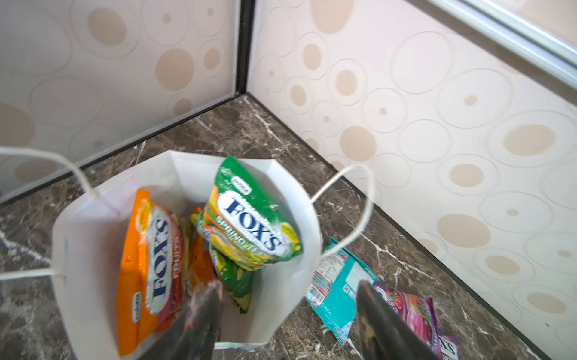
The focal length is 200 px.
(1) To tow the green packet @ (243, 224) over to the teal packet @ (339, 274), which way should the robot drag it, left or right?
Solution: Right
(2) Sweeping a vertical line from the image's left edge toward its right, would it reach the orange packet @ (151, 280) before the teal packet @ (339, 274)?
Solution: Yes
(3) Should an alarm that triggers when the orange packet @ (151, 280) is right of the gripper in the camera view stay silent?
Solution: Yes
